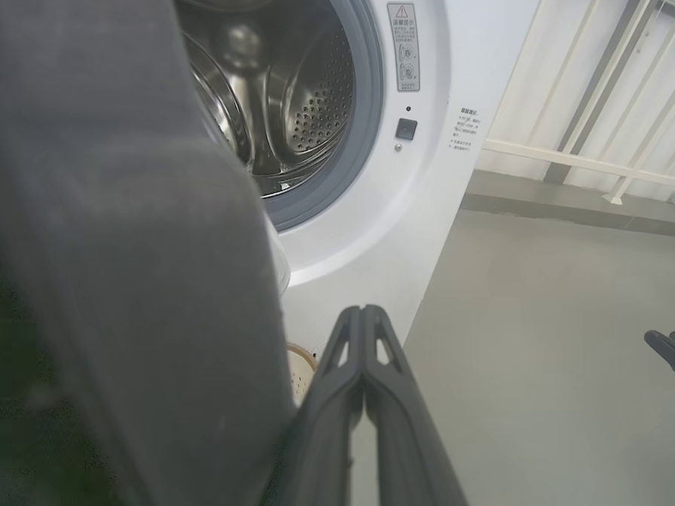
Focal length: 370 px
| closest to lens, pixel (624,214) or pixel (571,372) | Pixel (571,372) |
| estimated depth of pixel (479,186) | 1.336 m |
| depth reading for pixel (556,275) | 1.052 m |
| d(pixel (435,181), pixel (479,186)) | 0.997 m |
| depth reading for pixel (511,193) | 1.337 m |
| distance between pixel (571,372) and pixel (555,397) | 0.093 m |
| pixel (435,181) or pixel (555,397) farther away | Pixel (555,397) |
